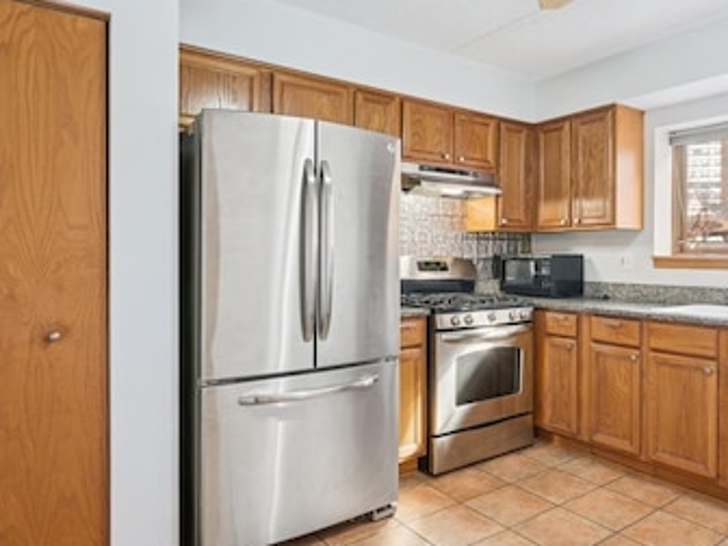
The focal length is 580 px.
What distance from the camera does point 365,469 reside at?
8.75 ft

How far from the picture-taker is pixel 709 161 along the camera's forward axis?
3.42 meters

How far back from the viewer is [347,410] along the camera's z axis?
2618 mm

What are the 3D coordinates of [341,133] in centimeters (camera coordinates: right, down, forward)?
(-7, -60, 255)

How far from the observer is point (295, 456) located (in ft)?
8.25

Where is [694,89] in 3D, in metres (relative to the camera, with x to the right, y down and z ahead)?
(1.98, -1.10, 3.13)

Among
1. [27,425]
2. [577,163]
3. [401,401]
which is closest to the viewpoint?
[27,425]

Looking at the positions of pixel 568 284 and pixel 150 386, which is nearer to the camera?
pixel 150 386

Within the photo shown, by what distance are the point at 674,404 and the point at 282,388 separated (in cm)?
196

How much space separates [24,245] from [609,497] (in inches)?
106

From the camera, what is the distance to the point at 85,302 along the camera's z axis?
2297 mm

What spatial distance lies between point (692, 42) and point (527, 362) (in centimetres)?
214

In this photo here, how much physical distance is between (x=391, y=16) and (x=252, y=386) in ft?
6.93

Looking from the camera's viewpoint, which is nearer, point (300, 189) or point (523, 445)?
point (300, 189)

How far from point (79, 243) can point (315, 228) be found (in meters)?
0.82

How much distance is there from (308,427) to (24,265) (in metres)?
1.16

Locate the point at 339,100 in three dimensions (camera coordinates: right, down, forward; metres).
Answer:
(-0.10, -0.98, 3.38)

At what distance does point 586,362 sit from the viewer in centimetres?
328

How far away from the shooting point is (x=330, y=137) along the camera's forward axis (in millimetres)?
2528

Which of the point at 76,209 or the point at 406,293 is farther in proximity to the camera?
the point at 406,293

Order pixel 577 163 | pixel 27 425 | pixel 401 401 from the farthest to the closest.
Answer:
pixel 577 163 > pixel 401 401 > pixel 27 425

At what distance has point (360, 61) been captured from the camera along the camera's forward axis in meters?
3.46

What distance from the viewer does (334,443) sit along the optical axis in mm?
2596
